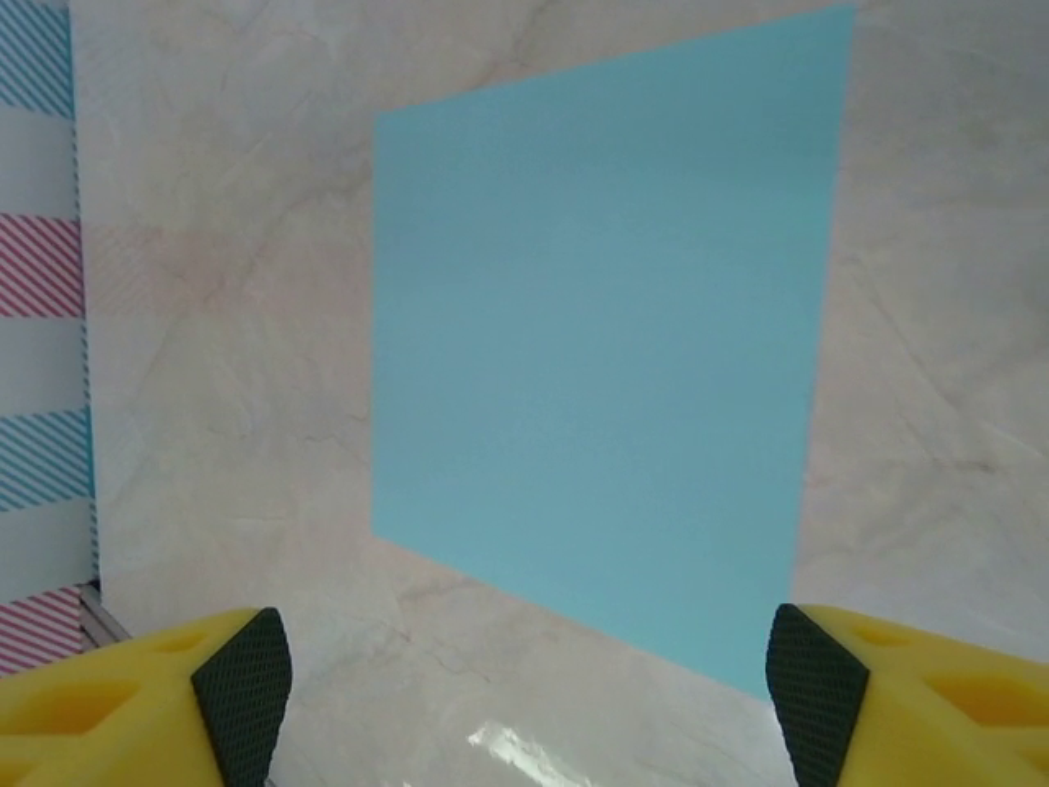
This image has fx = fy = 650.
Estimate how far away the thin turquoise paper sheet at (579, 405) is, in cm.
22.1
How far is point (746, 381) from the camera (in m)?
0.183
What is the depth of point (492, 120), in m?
0.235
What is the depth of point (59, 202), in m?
0.564
